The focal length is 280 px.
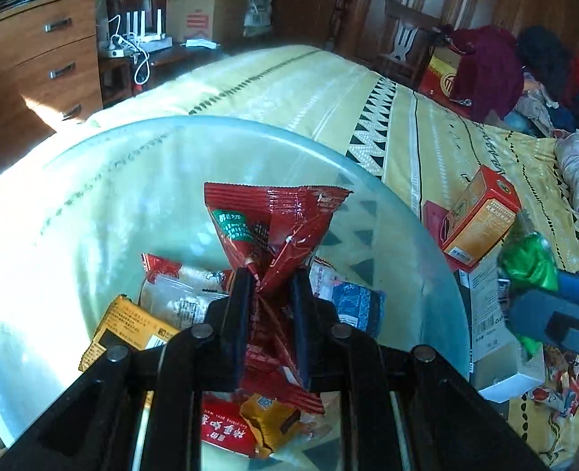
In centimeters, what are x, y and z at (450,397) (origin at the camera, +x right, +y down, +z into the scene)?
(4.1, 4.1, 5.2)

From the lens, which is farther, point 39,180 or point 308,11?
point 308,11

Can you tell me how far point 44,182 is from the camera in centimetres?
24.1

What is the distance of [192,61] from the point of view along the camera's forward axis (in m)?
1.134

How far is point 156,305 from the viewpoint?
206 mm

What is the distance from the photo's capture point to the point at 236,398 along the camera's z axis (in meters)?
0.159

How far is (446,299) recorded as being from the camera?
195mm

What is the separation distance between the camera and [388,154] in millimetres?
559

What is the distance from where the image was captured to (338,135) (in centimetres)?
54.3

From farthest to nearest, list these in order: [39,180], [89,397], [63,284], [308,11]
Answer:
[308,11]
[39,180]
[63,284]
[89,397]

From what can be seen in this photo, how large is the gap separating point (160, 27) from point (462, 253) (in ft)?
4.698

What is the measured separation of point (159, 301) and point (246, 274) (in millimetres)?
143

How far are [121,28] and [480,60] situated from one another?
6.327ft

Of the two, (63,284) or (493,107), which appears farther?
(493,107)

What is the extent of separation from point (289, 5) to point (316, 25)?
1.202 ft

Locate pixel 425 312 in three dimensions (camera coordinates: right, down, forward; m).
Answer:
(0.112, 0.065, 0.202)

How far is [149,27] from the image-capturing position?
94.5 centimetres

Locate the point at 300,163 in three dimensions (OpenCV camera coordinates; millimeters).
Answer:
(12, -75, 283)

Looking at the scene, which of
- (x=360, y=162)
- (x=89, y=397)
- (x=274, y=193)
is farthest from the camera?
(x=360, y=162)

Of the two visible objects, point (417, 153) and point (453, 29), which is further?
point (453, 29)

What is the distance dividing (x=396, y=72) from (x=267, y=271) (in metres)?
2.056

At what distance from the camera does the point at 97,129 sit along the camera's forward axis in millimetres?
370

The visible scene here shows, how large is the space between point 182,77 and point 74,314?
599 mm
